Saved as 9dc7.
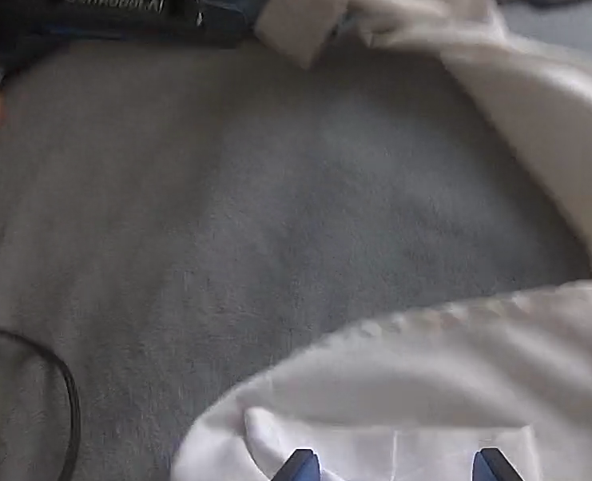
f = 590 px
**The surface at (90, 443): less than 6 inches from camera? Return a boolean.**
False

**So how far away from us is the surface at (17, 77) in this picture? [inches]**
20.2 inches

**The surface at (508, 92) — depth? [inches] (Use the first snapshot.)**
11.0 inches

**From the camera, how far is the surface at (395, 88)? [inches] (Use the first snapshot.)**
13.8 inches

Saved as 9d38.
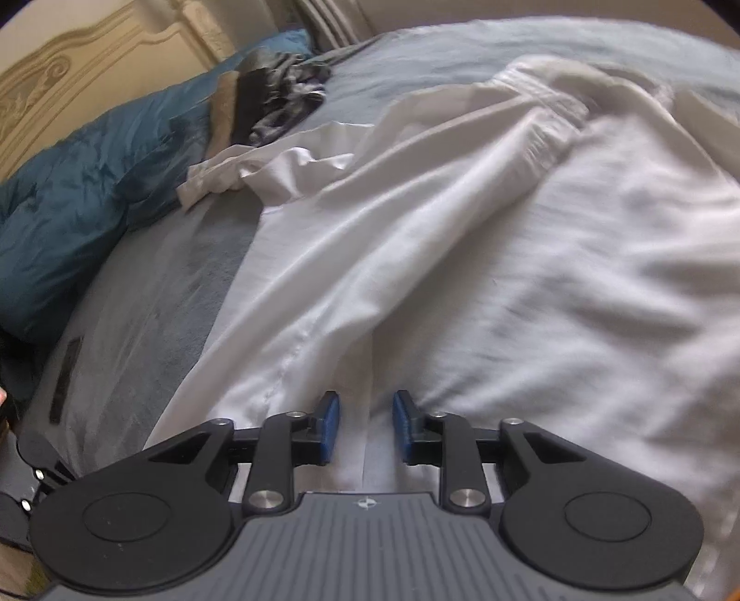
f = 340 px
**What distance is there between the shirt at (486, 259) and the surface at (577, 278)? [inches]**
2.0 inches

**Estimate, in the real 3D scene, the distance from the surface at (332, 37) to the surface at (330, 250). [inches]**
56.5 inches

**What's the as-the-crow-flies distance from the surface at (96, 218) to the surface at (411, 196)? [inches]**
27.9 inches

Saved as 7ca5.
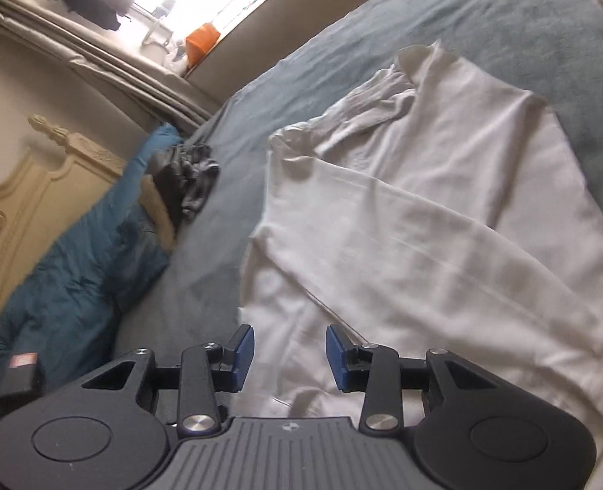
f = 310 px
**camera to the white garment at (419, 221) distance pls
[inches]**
10.5 inches

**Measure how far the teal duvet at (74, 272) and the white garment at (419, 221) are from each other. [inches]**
39.4 inches

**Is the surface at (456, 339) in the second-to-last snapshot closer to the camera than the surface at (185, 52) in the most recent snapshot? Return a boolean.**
True

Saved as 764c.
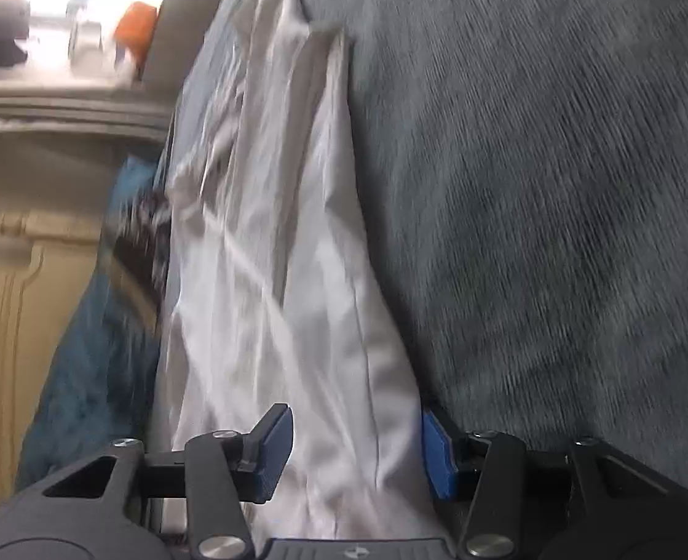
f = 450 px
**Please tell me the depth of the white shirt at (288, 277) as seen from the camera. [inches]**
8.7 inches

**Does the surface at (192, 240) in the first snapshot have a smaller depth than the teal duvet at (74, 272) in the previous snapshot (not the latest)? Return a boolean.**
True

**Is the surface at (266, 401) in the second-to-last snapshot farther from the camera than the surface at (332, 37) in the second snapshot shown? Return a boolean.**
False

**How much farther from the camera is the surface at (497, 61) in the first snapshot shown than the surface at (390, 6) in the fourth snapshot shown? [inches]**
4.3 inches

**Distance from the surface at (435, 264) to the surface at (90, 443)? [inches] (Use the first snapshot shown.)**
6.8 inches

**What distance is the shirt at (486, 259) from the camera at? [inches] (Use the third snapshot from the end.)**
7.1 inches

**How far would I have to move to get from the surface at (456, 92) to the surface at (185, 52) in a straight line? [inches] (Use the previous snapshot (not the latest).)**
74.3 inches

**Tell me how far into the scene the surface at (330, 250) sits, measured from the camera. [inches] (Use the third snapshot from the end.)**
8.3 inches

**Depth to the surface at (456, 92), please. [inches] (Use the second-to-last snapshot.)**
11.5 inches

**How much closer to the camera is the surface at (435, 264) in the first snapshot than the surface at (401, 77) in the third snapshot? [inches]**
4.2 inches

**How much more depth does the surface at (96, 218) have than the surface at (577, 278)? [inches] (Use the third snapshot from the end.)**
15.7 inches

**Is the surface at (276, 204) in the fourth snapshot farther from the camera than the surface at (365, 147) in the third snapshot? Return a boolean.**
False

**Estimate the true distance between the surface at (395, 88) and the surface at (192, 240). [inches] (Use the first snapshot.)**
6.0 inches

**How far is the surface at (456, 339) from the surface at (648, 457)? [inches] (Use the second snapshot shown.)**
4.2 inches

